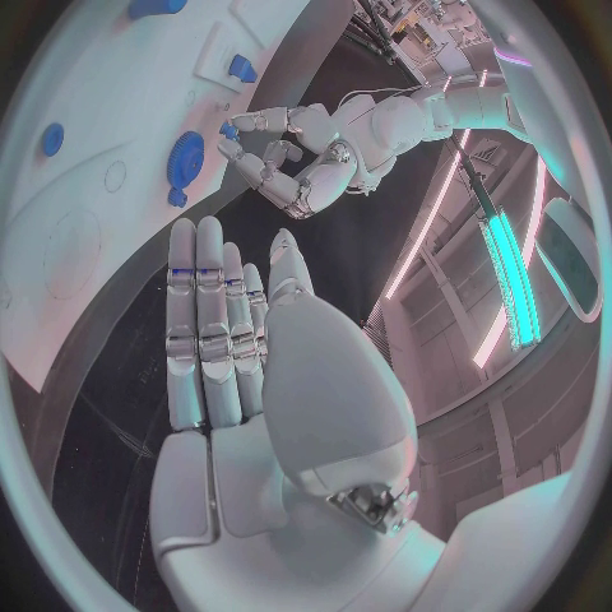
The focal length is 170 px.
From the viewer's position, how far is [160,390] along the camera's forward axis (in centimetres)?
50.4

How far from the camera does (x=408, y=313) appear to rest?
2.731m

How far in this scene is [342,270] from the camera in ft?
4.108

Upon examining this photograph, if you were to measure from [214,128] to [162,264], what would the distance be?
194 millimetres

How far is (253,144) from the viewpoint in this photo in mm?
359

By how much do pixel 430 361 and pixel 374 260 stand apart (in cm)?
195.3

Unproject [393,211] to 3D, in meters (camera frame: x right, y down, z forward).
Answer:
(0.714, -0.578, 1.123)

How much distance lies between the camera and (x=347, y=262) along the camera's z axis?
4.035ft

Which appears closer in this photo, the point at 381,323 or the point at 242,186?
the point at 242,186

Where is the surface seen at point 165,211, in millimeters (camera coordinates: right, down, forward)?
(-181, -102, 175)

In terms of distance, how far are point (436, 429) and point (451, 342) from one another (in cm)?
120.0

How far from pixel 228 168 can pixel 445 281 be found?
9.140ft

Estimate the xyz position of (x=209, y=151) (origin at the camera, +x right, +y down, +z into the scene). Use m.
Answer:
(-0.140, -0.192, 0.204)

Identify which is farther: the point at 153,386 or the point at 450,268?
the point at 450,268

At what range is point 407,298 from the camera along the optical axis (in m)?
2.865

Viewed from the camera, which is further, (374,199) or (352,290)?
(352,290)

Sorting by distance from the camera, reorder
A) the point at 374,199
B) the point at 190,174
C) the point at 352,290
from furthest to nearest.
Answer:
the point at 352,290
the point at 374,199
the point at 190,174

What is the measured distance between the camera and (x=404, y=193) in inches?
42.54

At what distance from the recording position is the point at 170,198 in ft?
0.549

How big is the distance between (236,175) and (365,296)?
48.31 inches

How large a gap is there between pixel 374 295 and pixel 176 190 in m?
1.437

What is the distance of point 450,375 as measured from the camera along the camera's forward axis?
1.837 metres

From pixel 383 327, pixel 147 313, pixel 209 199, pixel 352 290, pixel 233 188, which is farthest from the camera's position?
pixel 383 327
